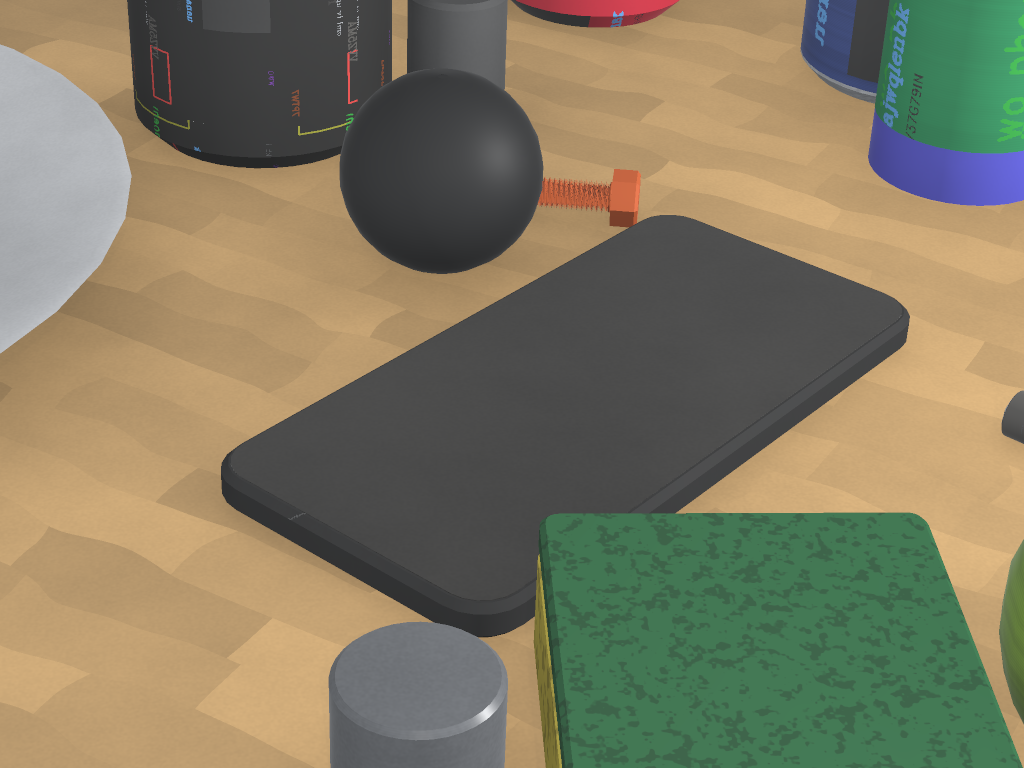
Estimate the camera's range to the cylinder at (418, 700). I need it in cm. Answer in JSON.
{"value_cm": 31.5}

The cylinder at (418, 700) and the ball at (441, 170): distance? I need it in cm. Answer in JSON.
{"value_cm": 16.5}

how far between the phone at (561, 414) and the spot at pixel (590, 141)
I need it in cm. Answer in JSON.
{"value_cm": 15.2}

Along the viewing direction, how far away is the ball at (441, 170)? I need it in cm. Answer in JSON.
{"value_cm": 44.8}

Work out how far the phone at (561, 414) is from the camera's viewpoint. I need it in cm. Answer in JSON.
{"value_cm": 41.3}

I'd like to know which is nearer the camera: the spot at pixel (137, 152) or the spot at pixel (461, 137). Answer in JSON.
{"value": "spot at pixel (461, 137)"}

